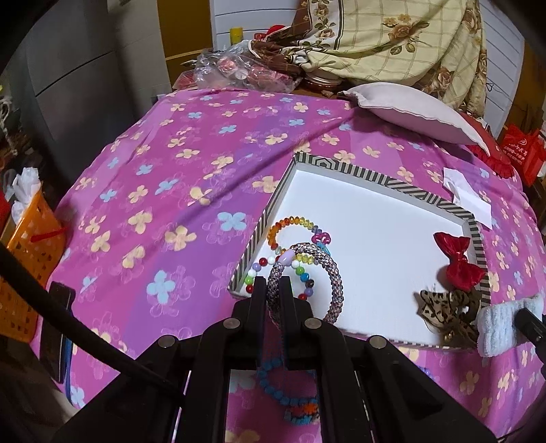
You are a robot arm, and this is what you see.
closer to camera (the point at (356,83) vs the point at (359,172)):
the point at (359,172)
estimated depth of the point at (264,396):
6.1 inches
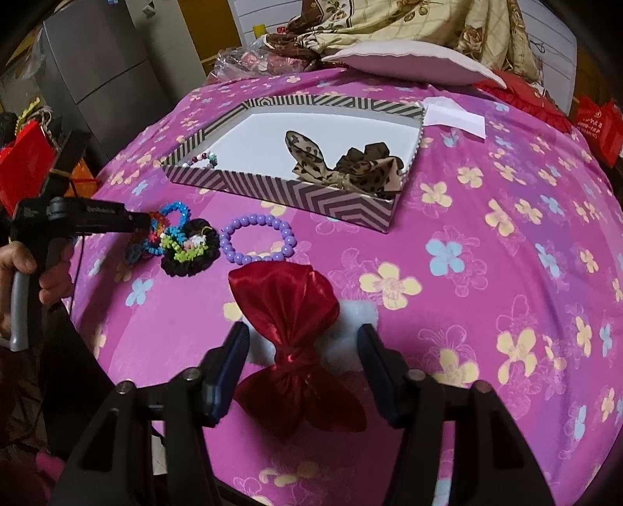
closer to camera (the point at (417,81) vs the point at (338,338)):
the point at (338,338)
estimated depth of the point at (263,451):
4.8 inches
